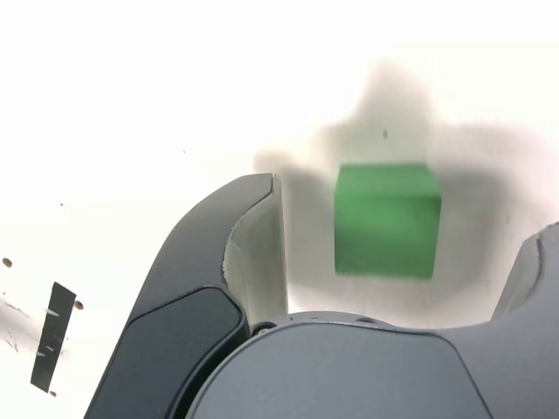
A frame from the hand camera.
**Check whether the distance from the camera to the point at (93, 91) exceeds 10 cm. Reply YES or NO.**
YES

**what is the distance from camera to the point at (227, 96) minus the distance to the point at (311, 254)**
-2.6 cm

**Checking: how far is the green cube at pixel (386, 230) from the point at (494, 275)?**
8.9 cm

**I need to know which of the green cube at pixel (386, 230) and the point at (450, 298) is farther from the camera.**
The point at (450, 298)

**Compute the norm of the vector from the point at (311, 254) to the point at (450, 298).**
7.9 cm

